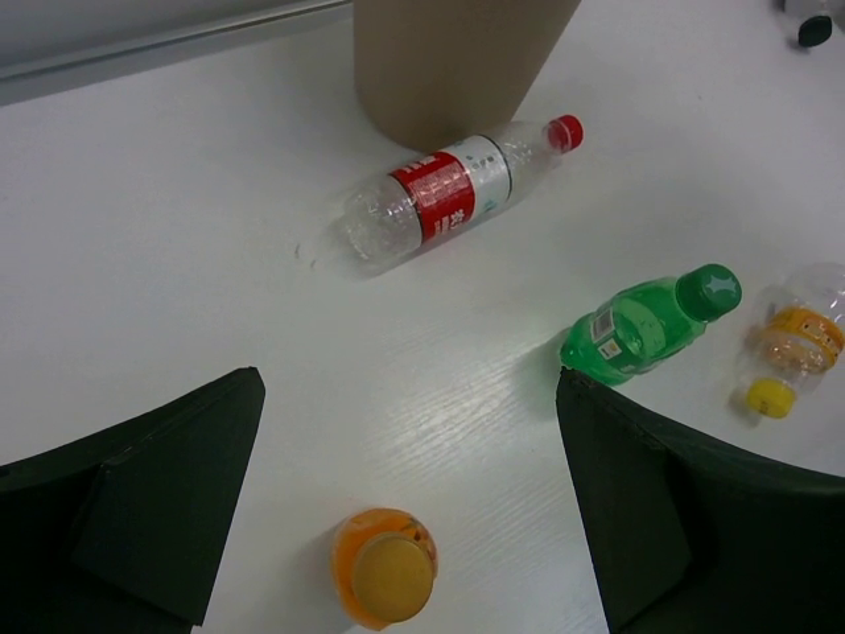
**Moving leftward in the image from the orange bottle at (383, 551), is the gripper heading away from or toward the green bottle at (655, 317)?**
away from

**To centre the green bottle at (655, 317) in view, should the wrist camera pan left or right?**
right

